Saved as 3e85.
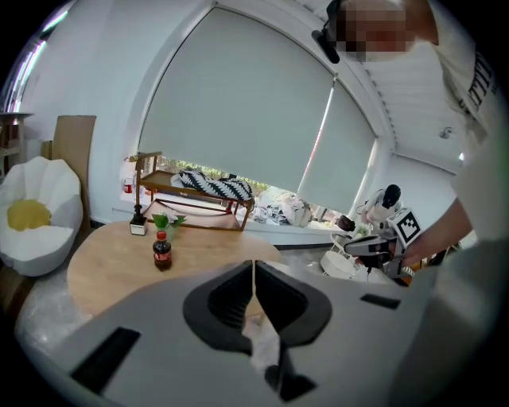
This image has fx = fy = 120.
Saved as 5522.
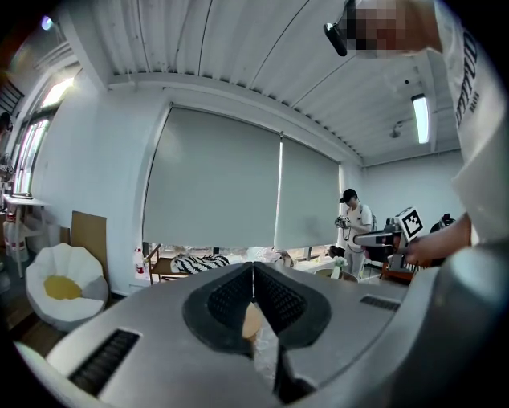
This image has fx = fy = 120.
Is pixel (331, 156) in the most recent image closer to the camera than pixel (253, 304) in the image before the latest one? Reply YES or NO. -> NO
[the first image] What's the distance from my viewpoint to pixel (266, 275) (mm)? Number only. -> 84
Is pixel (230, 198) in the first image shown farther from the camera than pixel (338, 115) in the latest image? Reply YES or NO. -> NO
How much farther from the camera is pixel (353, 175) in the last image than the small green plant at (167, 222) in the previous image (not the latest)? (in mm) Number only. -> 2026
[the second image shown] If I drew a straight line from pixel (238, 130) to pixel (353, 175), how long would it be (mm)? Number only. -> 2794
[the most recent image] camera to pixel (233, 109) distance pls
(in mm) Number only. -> 1424
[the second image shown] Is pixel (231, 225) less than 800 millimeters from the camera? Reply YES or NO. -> NO
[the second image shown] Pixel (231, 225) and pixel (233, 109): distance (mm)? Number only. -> 1594
